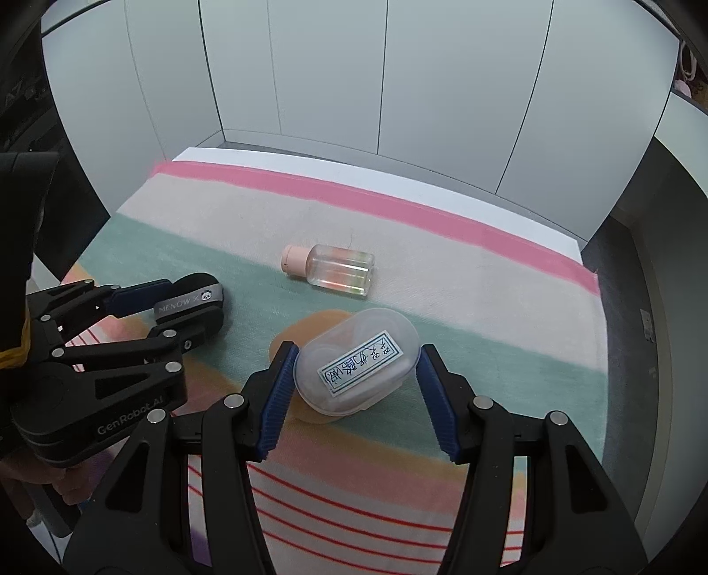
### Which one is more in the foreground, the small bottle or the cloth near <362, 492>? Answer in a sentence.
It's the cloth.

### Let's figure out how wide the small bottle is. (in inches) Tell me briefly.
1.1 in wide.

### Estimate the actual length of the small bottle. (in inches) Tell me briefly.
Estimated 2.4 in.

